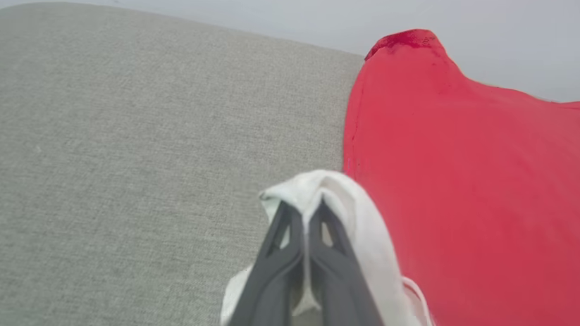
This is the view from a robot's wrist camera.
depth at pixel (16, 254) (cm) ... 18.2
distance camera to pixel (58, 129) (cm) ... 24.8
pixel (488, 17) vs pixel (43, 132) nearer camera ... pixel (43, 132)
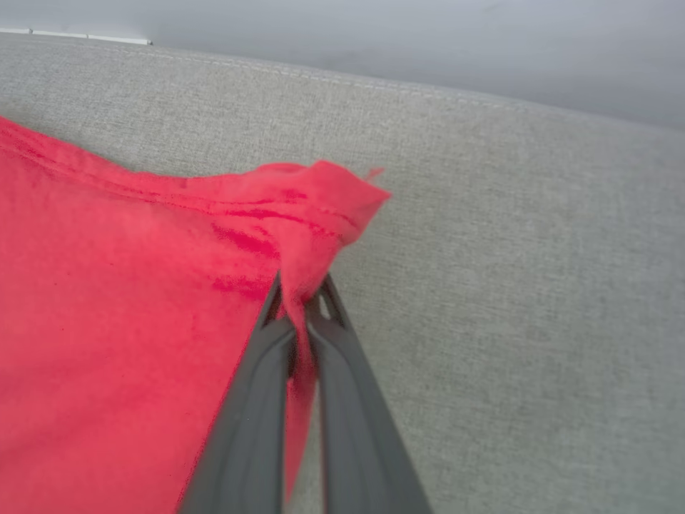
depth at pixel (221, 213) (cm) ... 17.5
distance camera to pixel (346, 118) (cm) ... 20.2
pixel (188, 103) vs pixel (409, 383) nearer camera ... pixel (409, 383)
